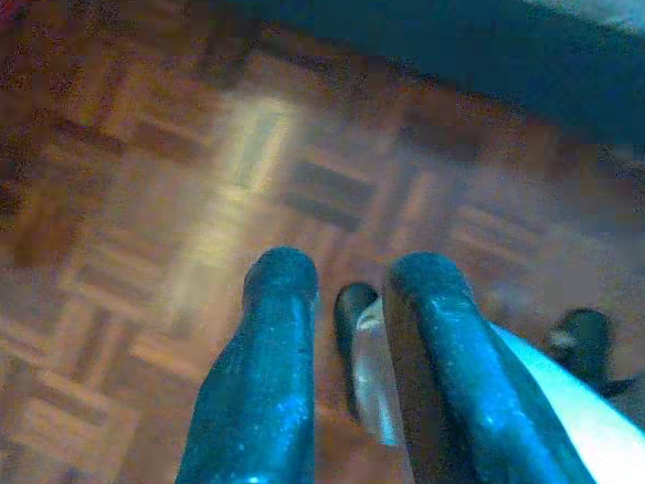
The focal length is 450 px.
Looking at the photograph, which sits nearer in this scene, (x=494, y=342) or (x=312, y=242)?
(x=494, y=342)

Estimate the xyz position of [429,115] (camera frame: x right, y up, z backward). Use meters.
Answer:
(0.155, 0.183, -0.652)

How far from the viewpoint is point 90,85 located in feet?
2.30

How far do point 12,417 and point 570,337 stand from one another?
0.85 meters

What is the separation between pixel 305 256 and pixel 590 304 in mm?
667

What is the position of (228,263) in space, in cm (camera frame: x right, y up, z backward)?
(-14.1, -3.3, -66.8)

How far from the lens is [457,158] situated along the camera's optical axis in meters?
0.65

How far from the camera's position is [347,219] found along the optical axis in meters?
0.66

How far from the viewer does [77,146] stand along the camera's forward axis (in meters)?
0.70

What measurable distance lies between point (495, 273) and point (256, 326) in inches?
24.88

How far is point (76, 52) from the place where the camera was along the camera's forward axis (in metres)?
0.70

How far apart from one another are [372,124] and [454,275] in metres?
0.60

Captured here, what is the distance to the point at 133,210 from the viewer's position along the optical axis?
2.224 feet

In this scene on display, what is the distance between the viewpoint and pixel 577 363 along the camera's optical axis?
0.60 meters

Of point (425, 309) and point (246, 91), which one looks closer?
point (425, 309)

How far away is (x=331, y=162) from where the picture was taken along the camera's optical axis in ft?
2.18

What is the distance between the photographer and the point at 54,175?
70.0 cm

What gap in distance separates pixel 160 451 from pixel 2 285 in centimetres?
36.7

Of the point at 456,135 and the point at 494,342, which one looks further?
the point at 456,135

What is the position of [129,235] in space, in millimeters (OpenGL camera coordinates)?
(-294, 9, -679)

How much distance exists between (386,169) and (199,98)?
300 mm
